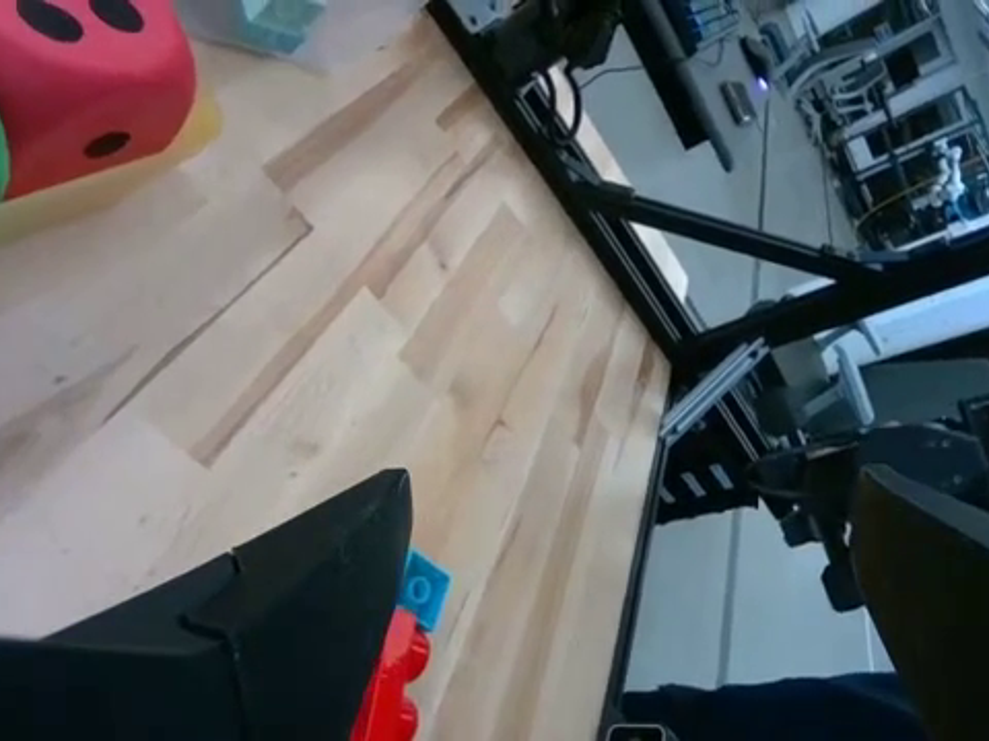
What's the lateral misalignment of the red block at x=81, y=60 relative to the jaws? left by 6.7 inches
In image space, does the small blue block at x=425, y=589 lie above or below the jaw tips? below
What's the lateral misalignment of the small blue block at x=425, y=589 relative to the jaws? left by 3.3 inches
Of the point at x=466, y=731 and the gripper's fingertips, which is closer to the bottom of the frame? the point at x=466, y=731
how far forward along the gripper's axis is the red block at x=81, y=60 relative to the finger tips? approx. 5.6 inches
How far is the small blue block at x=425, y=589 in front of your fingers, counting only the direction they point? approx. 7.7 inches
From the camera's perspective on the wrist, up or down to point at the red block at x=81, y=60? up
